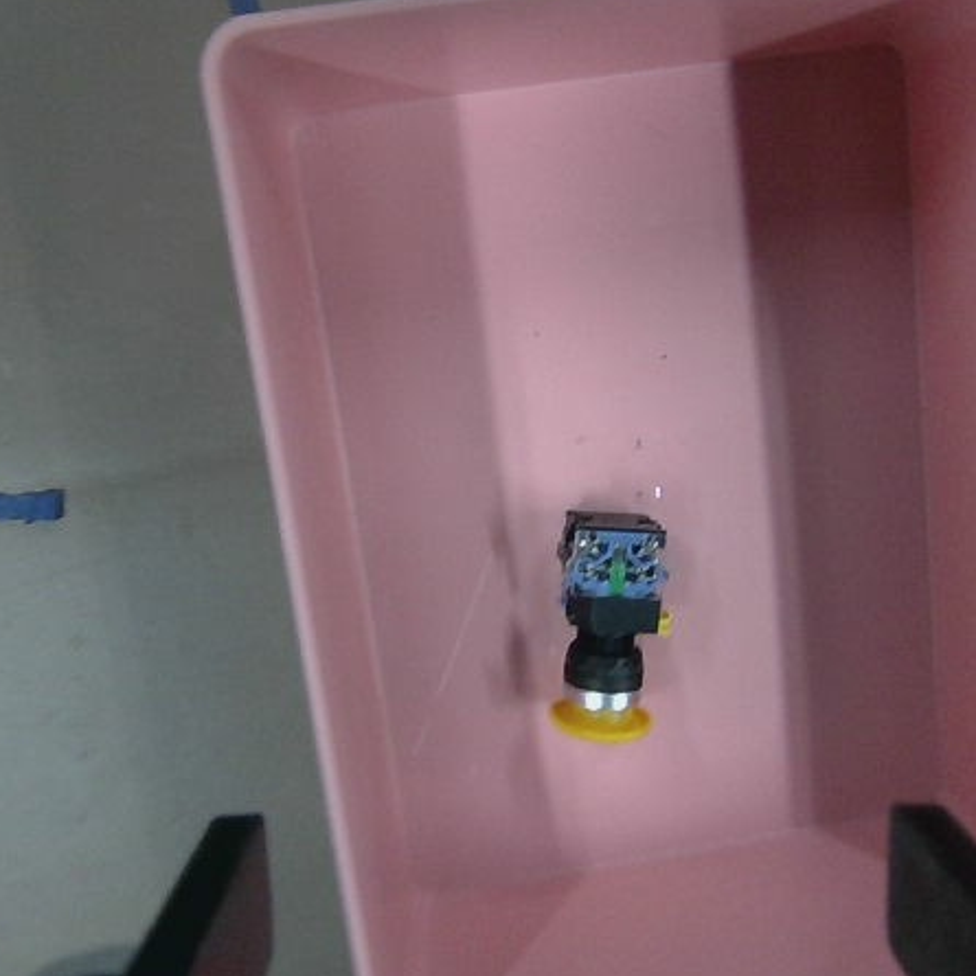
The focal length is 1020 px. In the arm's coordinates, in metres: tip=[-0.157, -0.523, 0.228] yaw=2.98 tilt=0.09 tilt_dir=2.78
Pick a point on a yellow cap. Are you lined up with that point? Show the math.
Yellow cap: at (606, 727)
Going straight down, the gripper lands at: (479, 550)
Error right in the image: about 0.042 m
Error up in the image: about -0.059 m
Image right, in the arm's axes = (cos(yaw), sin(yaw)) = (cos(2.98), sin(2.98)) = (-0.987, 0.161)
Image up, in the arm's axes = (-sin(yaw), cos(yaw)) = (-0.161, -0.987)
Move = error right * image right + error up * image up = 0.042 * (-0.987, 0.161) + (-0.059) * (-0.161, -0.987) = (-0.032, 0.065) m
Goal = tip + move = (-0.157, -0.523) + (-0.032, 0.065) = (-0.189, -0.458) m
Length of the move = sqrt((-0.032)^2 + 0.065^2) = 0.072 m
Lined up (within 0.02 m)? 0.072 >= 0.02, so no
